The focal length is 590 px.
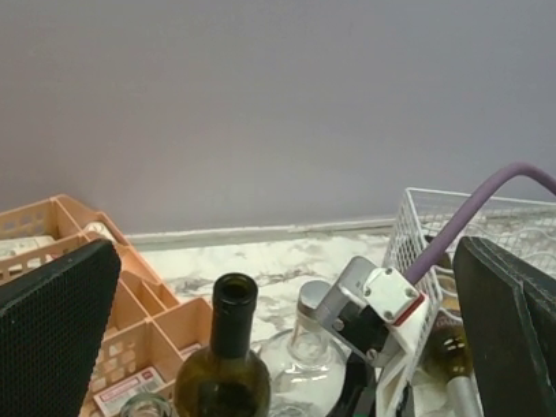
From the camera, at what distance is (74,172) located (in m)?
0.781

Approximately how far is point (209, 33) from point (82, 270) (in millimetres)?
623

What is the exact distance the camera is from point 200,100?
2.503 feet

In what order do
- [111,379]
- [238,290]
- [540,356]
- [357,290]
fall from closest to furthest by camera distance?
[540,356], [357,290], [238,290], [111,379]

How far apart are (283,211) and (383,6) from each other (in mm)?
340

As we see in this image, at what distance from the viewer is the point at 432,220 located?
0.975m

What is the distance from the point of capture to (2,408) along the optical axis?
3.81 inches

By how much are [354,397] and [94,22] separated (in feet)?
1.766

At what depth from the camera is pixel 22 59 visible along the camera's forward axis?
0.675 meters

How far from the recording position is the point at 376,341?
0.268 meters

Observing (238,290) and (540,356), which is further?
(238,290)

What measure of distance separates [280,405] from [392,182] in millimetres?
509

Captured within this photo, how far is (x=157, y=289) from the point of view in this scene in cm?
73.0

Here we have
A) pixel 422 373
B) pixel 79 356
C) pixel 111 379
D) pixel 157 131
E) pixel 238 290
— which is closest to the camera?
pixel 79 356

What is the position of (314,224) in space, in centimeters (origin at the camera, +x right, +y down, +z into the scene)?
(5.9, 2.5, 93.0)

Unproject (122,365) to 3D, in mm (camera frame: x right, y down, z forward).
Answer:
(-161, 163, 636)

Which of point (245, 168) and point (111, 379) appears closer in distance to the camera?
point (111, 379)

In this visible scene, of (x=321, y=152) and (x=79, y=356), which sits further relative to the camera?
(x=321, y=152)

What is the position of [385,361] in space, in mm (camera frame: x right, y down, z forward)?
(50, 71, 276)

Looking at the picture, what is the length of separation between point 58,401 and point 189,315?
0.556 m

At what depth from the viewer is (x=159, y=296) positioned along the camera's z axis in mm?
734

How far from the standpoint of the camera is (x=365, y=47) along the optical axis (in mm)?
775

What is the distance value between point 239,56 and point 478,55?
1.156 feet
